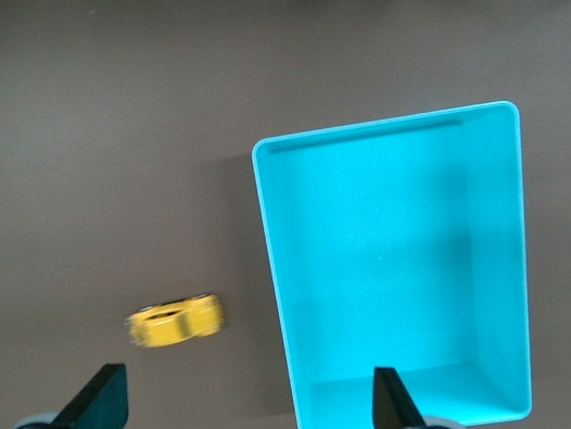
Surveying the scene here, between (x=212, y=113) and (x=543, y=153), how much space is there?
1.241ft

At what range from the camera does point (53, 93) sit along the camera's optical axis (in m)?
0.47

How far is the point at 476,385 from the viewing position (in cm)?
47.4

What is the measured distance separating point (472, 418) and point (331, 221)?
0.830 ft

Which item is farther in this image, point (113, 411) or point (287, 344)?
point (287, 344)

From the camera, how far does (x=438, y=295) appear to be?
50.4cm

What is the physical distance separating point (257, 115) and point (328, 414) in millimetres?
344

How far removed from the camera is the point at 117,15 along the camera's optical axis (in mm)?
455

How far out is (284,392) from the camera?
20.76 inches

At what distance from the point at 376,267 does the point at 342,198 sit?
93 mm

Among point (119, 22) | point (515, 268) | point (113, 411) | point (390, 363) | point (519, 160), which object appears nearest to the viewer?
point (113, 411)

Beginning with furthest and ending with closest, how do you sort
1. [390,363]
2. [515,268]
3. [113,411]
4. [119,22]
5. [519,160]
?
[390,363]
[119,22]
[515,268]
[519,160]
[113,411]

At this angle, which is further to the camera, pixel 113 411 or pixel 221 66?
pixel 221 66

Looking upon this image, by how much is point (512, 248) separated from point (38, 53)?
539mm

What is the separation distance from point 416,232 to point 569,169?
18.8 cm

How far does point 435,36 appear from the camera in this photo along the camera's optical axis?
458 millimetres

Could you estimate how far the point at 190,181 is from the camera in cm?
48.5

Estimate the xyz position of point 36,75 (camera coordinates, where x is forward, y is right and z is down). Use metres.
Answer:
(0.466, -0.278, -0.155)

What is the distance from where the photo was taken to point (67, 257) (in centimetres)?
50.0

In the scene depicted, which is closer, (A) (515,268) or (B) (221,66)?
(A) (515,268)

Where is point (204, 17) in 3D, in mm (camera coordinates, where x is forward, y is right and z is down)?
(456, -88, -213)

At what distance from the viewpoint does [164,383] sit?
52.6 centimetres

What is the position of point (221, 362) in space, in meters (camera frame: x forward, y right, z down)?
(0.521, -0.080, 0.185)
